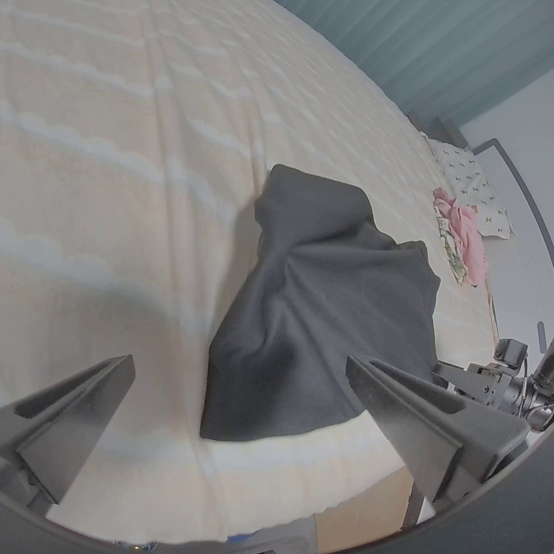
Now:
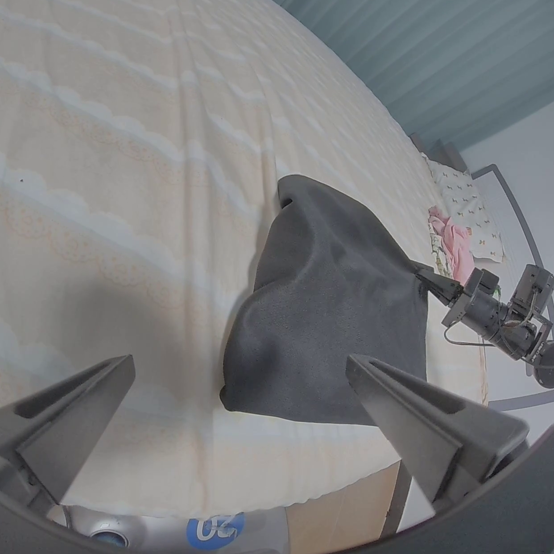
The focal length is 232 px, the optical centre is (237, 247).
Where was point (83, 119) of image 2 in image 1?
[49, 148]
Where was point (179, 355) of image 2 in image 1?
[177, 398]
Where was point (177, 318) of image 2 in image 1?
[171, 360]
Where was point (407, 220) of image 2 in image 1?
[413, 207]
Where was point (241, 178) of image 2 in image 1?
[231, 190]
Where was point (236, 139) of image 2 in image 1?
[223, 145]
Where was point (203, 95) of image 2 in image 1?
[182, 99]
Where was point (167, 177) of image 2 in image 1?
[147, 203]
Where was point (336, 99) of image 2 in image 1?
[329, 86]
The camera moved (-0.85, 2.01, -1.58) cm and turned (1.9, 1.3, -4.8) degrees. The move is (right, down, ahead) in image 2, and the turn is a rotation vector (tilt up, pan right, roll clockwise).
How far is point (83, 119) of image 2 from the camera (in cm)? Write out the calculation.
Same point in image 1: (49, 148)
Lens distortion: too large to triangulate
Depth ≈ 13.0 cm
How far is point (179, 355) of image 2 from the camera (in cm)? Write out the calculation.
Same point in image 1: (177, 398)
Lens distortion: too large to triangulate
Depth ≈ 11.8 cm
